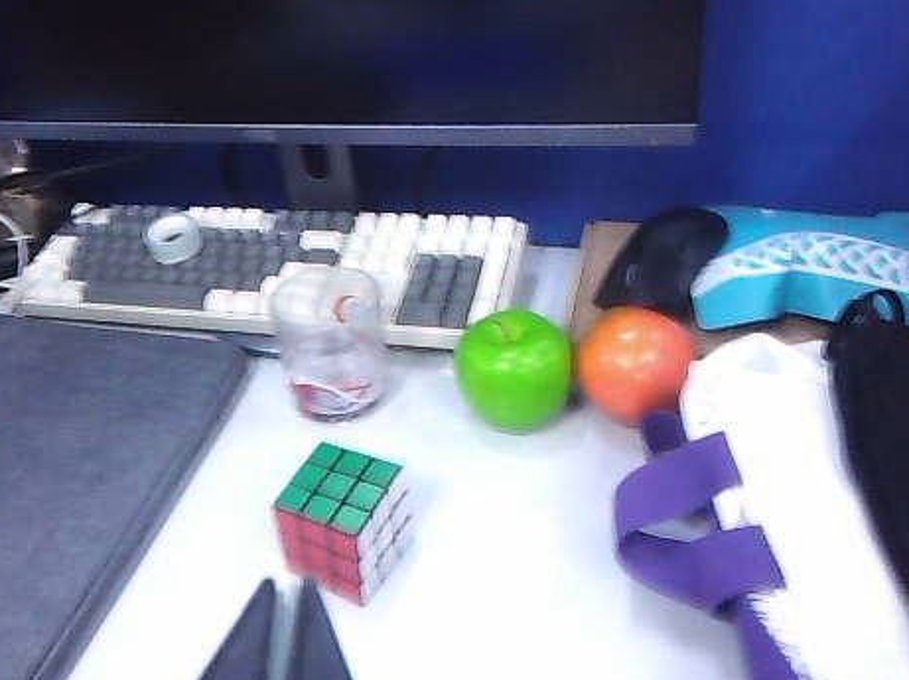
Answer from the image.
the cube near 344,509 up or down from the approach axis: Down.
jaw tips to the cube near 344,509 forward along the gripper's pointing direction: 11.1 inches.
